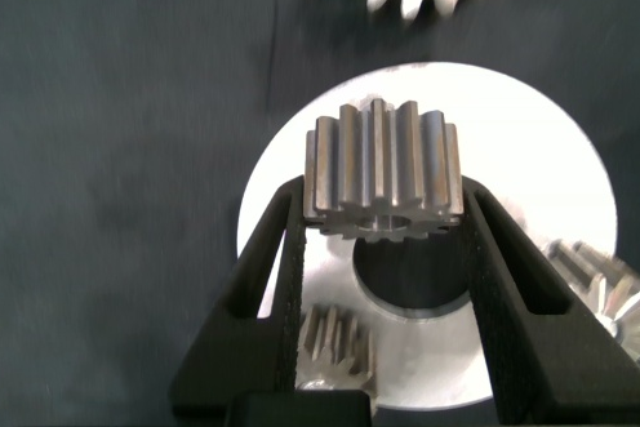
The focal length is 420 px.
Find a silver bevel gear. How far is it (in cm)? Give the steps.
Location: (383, 187)
Endpoints: (306, 173), (458, 166)
Size in pixels = sqrt((458 - 306)^2 + (173 - 166)^2) = 152 px
Actual size: about 3.9 cm
Distance from the camera = focal length * actual size / size in pixels = 420 * 3.9 / 152 = 10.8 cm
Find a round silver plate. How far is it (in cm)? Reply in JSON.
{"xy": [528, 151], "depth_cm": 13.4}
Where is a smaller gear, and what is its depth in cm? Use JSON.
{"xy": [336, 357], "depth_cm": 14.8}
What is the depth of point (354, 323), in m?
0.163
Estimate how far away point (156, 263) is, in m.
0.171
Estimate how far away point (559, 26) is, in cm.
13.3
